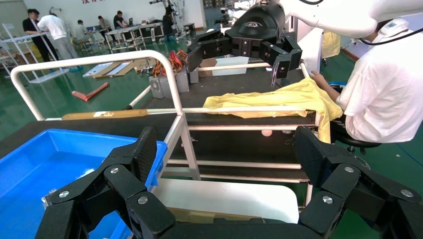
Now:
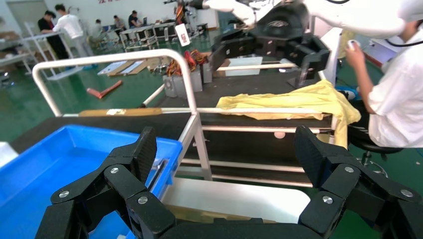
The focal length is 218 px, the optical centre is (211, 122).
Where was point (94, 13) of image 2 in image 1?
[77, 14]
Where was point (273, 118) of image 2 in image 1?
[259, 116]
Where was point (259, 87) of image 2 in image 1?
[245, 86]
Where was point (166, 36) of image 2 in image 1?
[153, 37]
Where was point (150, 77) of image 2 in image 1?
[138, 78]
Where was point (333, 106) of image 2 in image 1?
[316, 103]
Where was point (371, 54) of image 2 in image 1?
[353, 52]
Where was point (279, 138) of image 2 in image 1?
[266, 135]
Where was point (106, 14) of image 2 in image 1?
[90, 15]
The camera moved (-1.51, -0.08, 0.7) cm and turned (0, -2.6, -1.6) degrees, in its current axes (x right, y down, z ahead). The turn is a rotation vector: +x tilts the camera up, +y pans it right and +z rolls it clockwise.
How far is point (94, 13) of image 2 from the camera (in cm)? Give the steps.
In image 1: (77, 14)
Lens distortion: small
With the camera's turn undone = (77, 14) rotated by (0, 2.6, 1.6) degrees = (93, 13)
Parallax in x = 93 - 94 = -1 px, too small to triangulate
Estimated depth: about 624.9 cm
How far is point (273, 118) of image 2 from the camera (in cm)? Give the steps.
In image 1: (259, 116)
Lens distortion: small
With the camera's turn undone = (259, 116) rotated by (0, 2.6, 1.6) degrees = (270, 117)
Parallax in x = 270 - 273 = -3 px, too small to triangulate
Estimated depth: about 111.3 cm
